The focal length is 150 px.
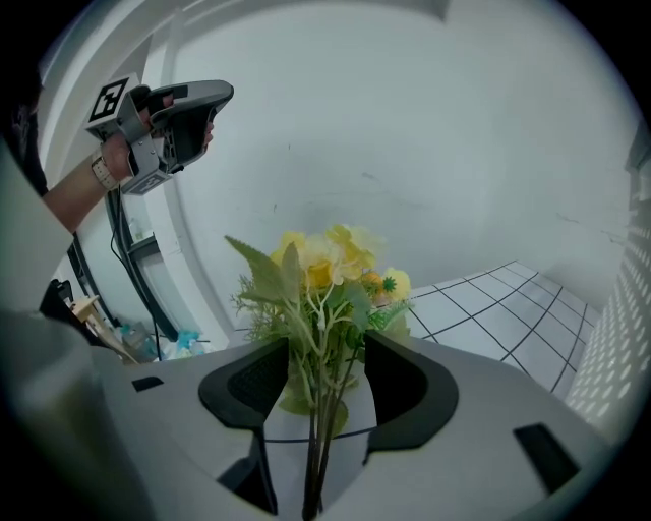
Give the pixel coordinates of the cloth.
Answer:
(488, 316)

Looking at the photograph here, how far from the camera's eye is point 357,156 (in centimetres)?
32.5

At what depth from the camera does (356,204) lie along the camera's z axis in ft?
1.224

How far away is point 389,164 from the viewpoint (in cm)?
33.1

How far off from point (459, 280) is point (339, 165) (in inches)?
14.64

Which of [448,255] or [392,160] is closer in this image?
[392,160]

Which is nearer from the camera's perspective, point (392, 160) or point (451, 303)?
point (451, 303)

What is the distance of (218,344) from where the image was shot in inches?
22.37

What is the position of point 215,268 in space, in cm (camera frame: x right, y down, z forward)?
(-36.8, 2.3, 44.1)

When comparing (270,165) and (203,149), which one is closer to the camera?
(203,149)

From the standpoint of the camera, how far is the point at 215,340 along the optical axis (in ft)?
1.826

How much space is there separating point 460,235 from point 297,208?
51.5cm

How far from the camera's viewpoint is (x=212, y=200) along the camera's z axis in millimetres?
355

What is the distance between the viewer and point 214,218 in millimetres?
376

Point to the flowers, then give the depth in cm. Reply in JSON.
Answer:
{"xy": [326, 266], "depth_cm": 11.8}

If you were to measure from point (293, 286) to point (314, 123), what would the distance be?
39.0cm

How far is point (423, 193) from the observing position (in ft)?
1.185

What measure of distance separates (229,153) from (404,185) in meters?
0.462

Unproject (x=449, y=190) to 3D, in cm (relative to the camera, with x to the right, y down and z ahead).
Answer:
(35.3, -20.3, 35.3)
